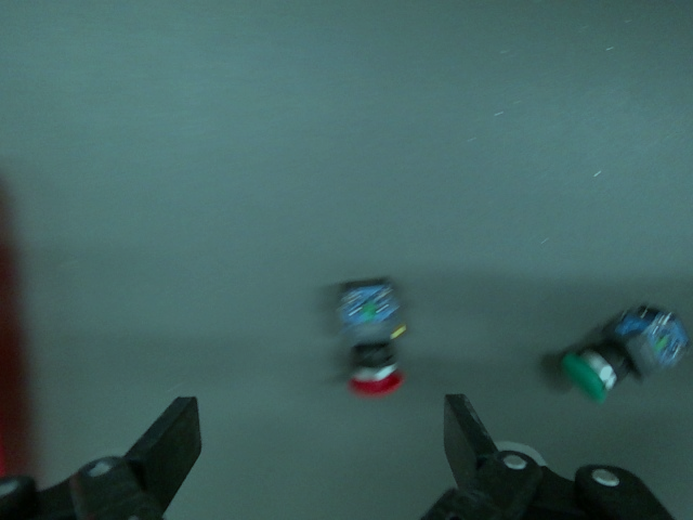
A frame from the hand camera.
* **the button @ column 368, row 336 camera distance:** 288 mm
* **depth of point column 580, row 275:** 313 mm
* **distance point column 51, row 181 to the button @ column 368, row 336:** 245 mm
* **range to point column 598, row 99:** 289 mm
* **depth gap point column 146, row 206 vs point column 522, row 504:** 204 mm
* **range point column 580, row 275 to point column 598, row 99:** 126 mm
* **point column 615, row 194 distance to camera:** 302 mm
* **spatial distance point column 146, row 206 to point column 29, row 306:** 117 mm
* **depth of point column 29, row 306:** 306 mm
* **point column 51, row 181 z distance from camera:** 290 mm
